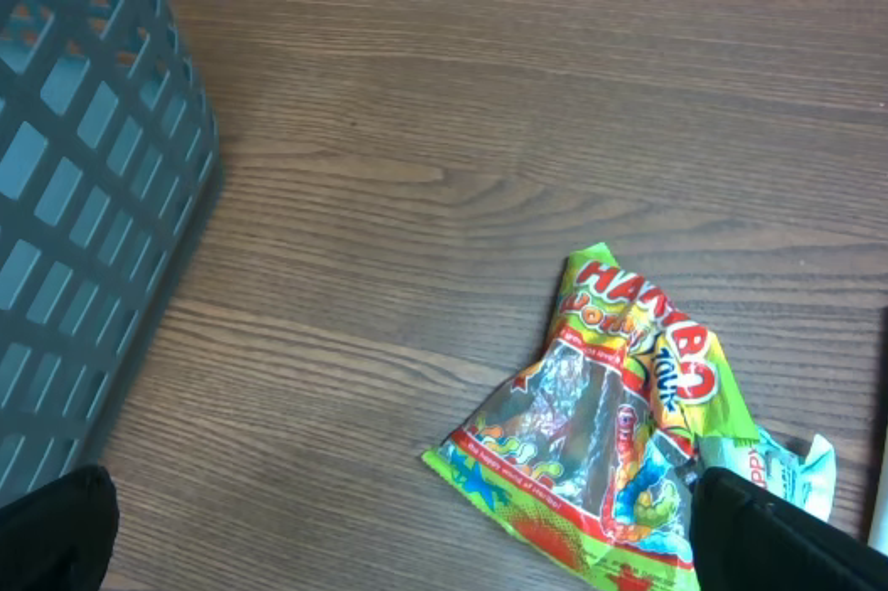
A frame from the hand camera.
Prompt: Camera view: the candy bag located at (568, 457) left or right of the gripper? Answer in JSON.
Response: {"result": "right"}

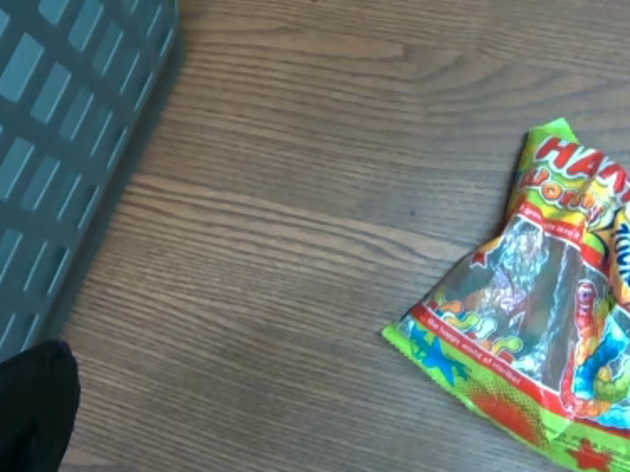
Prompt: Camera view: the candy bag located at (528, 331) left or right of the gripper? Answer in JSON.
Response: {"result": "right"}

